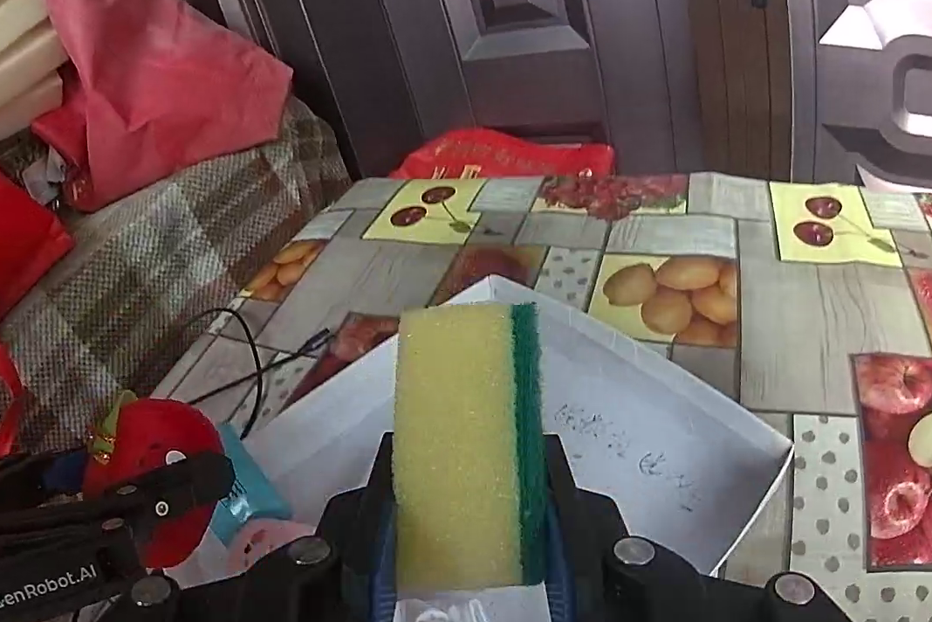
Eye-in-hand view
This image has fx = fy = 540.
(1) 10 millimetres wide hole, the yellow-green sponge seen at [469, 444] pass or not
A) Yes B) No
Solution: B) No
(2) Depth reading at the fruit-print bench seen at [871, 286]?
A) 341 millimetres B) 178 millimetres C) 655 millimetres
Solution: A) 341 millimetres
